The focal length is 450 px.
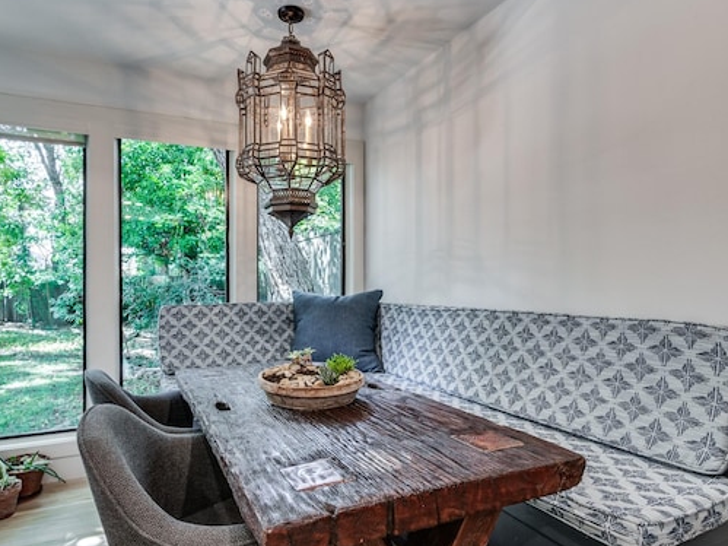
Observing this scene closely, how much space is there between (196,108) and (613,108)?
8.34 feet

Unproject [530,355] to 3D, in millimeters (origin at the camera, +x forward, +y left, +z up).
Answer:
(2007, -723, -363)

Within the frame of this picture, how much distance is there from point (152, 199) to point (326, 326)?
4.90ft

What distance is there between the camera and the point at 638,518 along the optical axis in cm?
118

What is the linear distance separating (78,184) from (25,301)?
2.65 feet

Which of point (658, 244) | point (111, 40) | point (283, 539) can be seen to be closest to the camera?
point (283, 539)

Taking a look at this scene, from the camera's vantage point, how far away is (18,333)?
263 centimetres

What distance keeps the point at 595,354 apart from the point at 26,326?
312cm

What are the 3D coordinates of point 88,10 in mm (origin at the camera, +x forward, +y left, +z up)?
(2265, 1443, 1366)

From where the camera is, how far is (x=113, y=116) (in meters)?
2.84

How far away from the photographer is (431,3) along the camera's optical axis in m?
2.36

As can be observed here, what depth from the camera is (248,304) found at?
300cm

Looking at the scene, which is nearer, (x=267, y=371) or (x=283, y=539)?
(x=283, y=539)

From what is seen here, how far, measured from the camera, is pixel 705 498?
50.8 inches

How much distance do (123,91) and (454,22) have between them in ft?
6.97

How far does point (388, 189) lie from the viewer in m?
3.34

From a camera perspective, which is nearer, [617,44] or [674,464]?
[674,464]

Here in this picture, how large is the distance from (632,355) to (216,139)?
2788 millimetres

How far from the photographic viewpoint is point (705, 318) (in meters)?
1.61

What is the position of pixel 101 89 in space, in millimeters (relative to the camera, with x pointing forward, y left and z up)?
(2813, 1709, 1188)

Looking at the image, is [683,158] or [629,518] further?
[683,158]

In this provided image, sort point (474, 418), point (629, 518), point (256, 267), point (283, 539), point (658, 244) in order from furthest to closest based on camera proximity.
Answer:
point (256, 267), point (658, 244), point (474, 418), point (629, 518), point (283, 539)

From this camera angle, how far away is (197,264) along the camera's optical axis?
3122 mm
